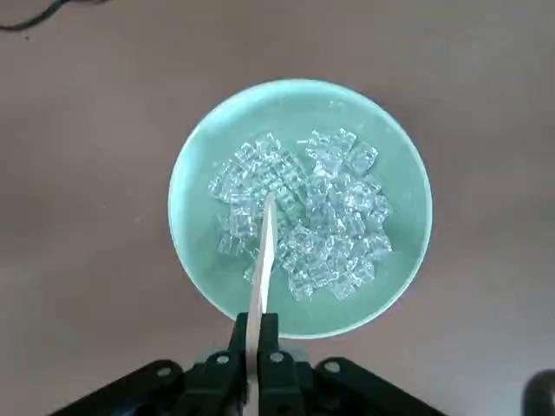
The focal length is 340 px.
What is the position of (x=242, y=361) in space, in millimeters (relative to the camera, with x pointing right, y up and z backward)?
(-12, -51, -113)

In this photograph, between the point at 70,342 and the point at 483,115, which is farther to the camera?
the point at 70,342

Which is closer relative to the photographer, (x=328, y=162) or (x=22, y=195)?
(x=328, y=162)

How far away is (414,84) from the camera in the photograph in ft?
1.022

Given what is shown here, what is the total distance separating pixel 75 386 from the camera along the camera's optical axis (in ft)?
1.452

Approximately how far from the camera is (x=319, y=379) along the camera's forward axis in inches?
3.98

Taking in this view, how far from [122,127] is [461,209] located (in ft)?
1.187

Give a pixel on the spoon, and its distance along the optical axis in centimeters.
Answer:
[263,251], 18.3 centimeters

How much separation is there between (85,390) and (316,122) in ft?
1.491

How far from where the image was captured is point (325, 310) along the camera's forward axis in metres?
0.283

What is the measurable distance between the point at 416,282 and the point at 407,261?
111 mm

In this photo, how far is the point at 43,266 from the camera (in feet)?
1.353

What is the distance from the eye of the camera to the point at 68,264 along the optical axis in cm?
40.6

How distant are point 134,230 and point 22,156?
0.522 feet

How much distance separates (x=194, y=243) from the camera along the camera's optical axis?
0.938ft

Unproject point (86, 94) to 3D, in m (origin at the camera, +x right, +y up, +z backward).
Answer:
(-0.209, 0.126, -0.362)

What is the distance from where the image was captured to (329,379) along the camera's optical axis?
0.097 metres

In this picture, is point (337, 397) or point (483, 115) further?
point (483, 115)
